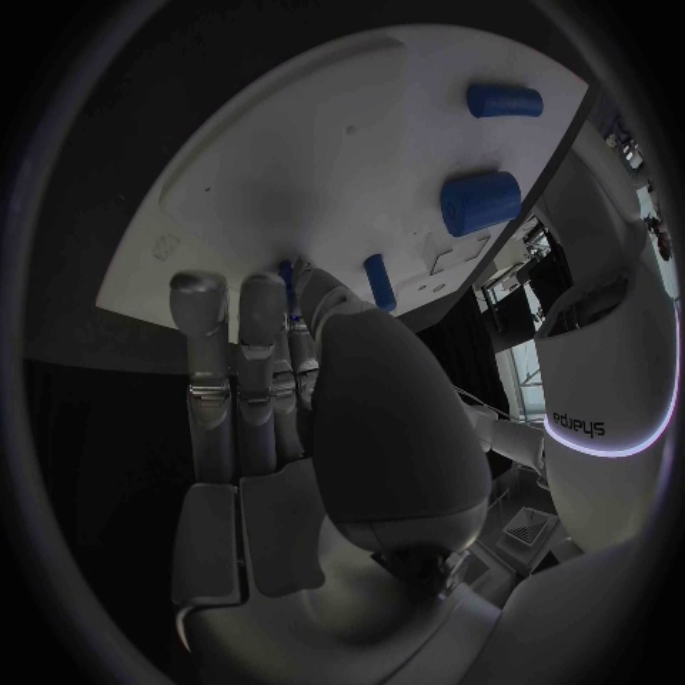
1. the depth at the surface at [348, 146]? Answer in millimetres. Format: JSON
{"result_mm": 68}
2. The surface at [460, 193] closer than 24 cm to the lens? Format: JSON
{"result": true}
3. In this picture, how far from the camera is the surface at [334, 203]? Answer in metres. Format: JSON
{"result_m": 0.094}
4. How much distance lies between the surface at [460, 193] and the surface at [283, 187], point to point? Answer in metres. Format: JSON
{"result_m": 0.112}
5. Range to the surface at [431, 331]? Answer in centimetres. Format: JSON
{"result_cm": 137.2}
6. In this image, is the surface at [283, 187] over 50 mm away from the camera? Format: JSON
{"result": true}
